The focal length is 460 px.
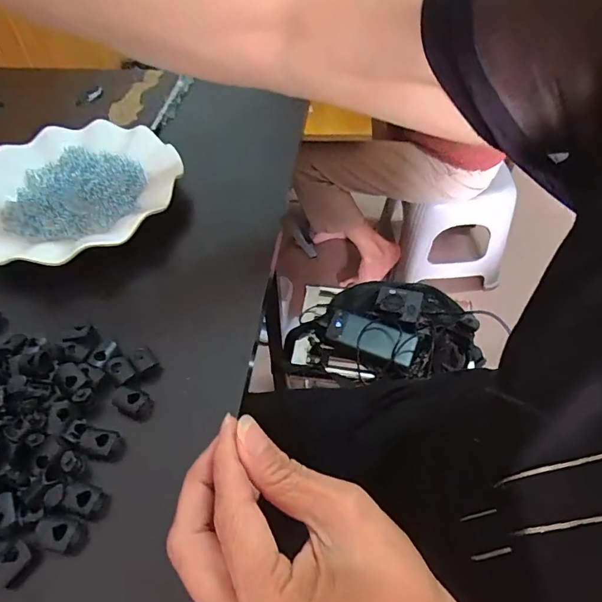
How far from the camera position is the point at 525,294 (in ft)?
4.067

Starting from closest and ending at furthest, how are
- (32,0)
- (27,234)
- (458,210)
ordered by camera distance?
(32,0)
(27,234)
(458,210)

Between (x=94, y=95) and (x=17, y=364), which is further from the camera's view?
(x=94, y=95)

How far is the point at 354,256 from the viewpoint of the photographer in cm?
133.1

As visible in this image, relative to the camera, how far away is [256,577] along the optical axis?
0.162m

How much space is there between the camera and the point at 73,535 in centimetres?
22.5

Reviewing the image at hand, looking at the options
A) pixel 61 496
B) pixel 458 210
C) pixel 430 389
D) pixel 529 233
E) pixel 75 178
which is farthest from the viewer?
pixel 529 233

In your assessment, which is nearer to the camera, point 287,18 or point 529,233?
point 287,18

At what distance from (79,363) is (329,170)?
2.582 feet

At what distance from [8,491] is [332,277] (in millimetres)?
1166

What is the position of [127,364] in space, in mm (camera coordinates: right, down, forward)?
(-110, 41, 286)

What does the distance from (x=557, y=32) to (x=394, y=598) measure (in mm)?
256

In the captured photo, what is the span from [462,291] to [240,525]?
3.808 feet

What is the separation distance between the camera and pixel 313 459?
0.456 metres

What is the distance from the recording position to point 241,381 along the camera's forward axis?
0.663 m

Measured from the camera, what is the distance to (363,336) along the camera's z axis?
0.783 meters

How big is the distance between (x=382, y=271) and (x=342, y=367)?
0.501 metres

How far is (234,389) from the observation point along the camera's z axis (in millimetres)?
663

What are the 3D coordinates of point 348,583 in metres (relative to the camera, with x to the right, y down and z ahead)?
(0.018, 0.106, 0.171)

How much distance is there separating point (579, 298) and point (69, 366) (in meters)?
0.281

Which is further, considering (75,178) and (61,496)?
(75,178)

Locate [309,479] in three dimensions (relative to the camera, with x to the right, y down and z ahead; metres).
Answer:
(0.004, 0.077, 0.196)

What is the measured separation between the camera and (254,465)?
196 millimetres
